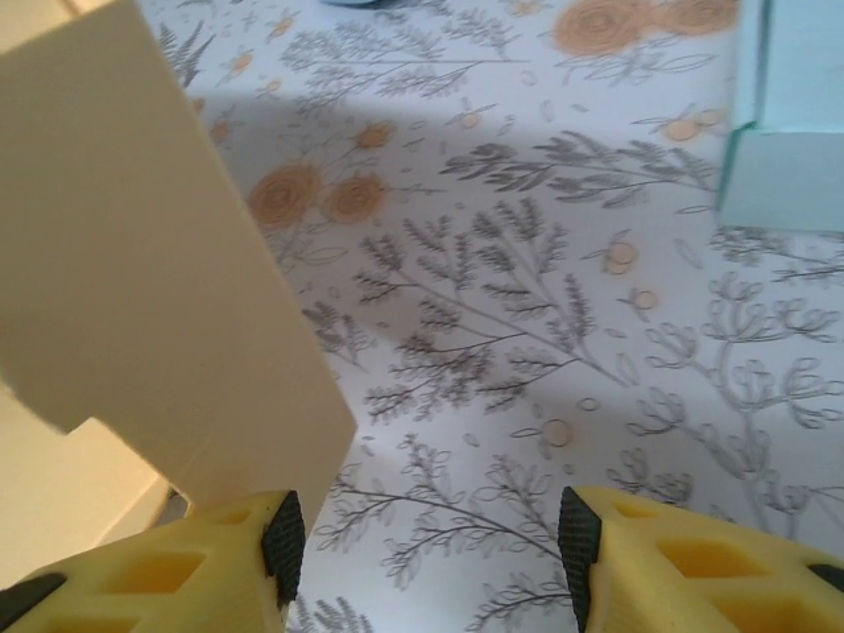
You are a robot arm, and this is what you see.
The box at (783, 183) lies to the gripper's right.
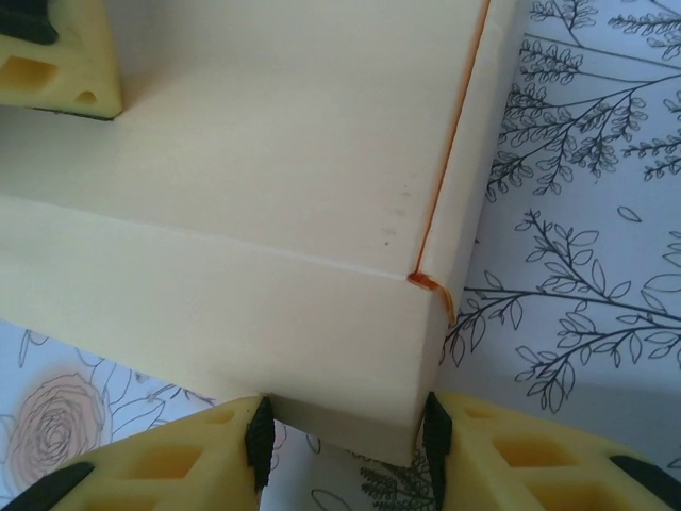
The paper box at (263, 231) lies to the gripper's left.
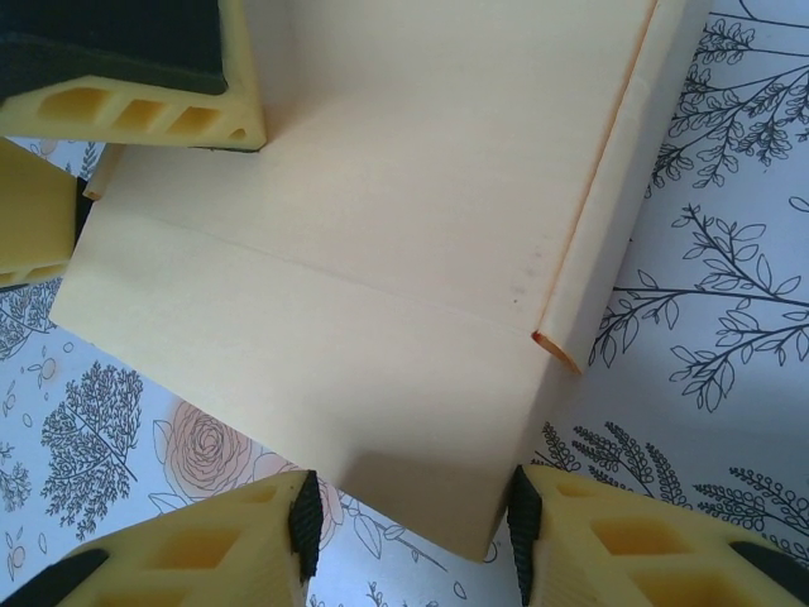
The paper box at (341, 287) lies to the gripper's left.
